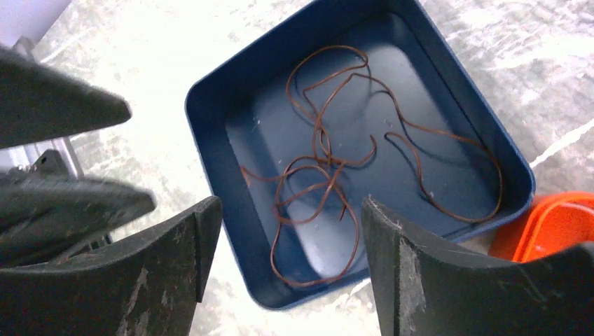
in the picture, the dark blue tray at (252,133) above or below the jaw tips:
above
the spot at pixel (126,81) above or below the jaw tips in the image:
above
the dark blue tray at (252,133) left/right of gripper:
left
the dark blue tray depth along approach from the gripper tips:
124 mm
